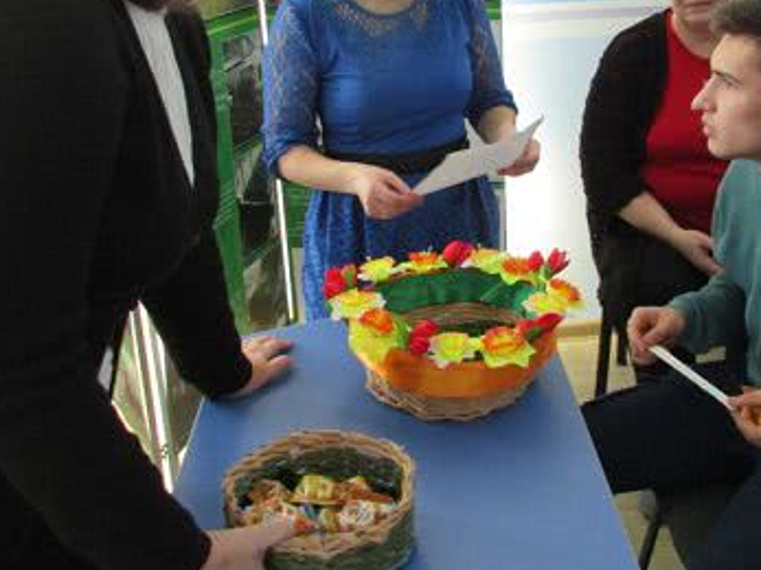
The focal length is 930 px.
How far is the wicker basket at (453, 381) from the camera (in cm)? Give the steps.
Edge pixels: (352, 352), (555, 352)
Actual span ~ 25.5 cm
Apparent span = 555 - 352 = 203 px
Depth = focal length * actual span / apparent span = 930 * 25.5 / 203 = 116.8 cm
